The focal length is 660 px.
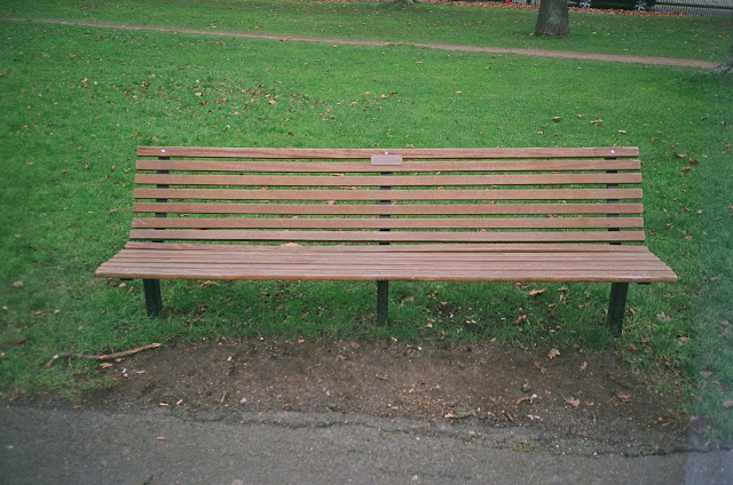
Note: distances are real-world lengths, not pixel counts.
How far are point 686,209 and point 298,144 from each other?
12.4 ft

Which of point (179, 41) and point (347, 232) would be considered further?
point (179, 41)

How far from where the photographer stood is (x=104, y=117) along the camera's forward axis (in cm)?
747

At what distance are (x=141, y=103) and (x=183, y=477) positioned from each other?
6.21m

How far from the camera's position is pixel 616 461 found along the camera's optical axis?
2975 millimetres

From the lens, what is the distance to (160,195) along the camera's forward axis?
13.6ft

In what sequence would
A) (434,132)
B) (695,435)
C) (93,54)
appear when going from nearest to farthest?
(695,435), (434,132), (93,54)

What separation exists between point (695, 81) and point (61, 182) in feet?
29.6

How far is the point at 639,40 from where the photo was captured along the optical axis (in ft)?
50.2

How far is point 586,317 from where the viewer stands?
4148 mm

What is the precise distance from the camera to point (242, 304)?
4.31 metres

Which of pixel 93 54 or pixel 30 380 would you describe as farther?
pixel 93 54

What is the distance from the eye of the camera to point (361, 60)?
38.1 feet

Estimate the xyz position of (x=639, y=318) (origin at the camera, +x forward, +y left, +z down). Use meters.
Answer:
(4.12, -1.71, 0.48)

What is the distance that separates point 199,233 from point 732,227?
4147 millimetres

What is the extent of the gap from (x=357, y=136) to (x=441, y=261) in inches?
144

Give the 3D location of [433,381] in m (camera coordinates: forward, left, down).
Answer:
(3.57, -0.36, 0.76)

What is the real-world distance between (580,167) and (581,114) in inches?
179

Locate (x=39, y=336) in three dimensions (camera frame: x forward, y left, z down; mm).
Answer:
(3803, 1890, 546)

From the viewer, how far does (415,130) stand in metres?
7.55

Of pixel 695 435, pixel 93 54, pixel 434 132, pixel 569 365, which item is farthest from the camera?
pixel 93 54

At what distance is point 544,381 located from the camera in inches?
141

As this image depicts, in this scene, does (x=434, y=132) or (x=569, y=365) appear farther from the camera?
(x=434, y=132)
